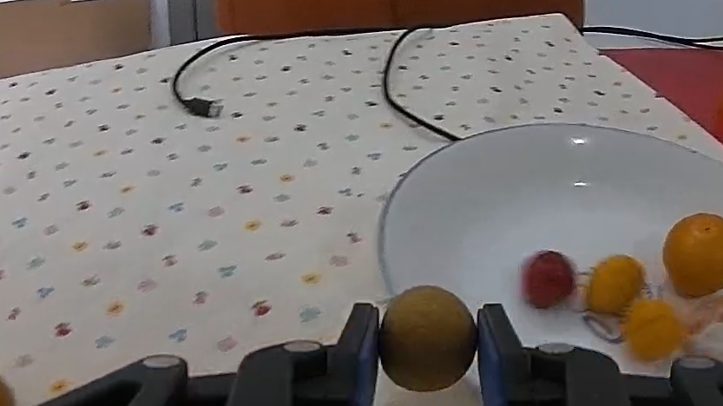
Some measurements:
Query: Taking horizontal pixel position as a number rising toward the right, does the dark red fruit near (x=547, y=278) score lower than the green-brown fruit near (x=426, y=332)?
Result: No.
Query: To avoid crossing, the arm entering from the image's right edge should take which object, the green-brown fruit near (x=426, y=332) or the dark red fruit near (x=547, y=278)?
Result: The dark red fruit.
